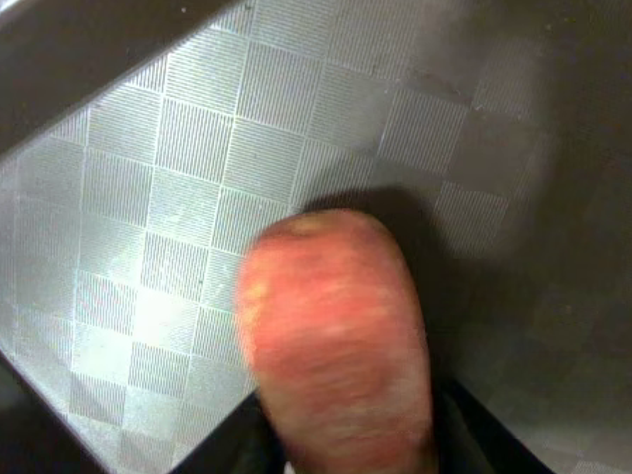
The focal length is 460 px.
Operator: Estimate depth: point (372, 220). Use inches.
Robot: 3.0 inches
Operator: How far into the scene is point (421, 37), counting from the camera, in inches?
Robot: 2.8 inches
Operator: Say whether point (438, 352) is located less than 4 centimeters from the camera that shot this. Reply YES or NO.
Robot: NO
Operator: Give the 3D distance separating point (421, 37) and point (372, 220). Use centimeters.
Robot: 3.0 centimeters
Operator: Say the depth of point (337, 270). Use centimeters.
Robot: 7.0 centimeters
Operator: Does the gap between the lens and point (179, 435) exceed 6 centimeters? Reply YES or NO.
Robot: YES
